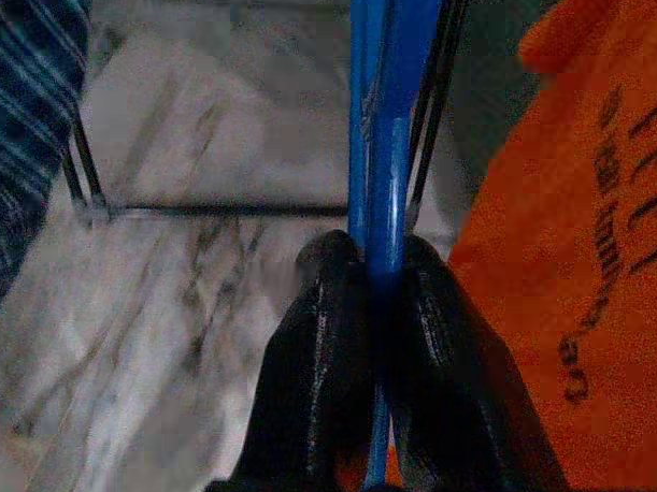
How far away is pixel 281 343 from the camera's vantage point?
66 millimetres

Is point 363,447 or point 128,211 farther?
point 128,211

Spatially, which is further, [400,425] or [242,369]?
[242,369]

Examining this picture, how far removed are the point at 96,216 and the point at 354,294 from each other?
2.673 feet

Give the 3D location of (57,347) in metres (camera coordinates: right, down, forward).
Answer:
(-0.430, 0.161, 0.700)

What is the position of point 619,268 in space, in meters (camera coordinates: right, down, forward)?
(0.170, 0.013, 0.252)

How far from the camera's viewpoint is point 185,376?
2.293 feet

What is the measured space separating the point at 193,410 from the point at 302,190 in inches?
17.30

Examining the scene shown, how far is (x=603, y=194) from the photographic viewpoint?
0.279 m

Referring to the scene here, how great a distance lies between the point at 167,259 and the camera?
784mm

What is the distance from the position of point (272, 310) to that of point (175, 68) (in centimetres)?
61.3

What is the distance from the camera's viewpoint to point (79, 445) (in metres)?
0.643

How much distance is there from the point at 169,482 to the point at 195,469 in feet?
0.123

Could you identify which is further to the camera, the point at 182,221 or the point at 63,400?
the point at 182,221

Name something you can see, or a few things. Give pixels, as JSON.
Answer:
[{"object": "blue hanger", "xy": [384, 148]}]

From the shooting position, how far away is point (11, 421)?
648mm

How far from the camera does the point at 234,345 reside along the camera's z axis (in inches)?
28.71

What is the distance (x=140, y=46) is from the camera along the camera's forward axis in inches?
39.47
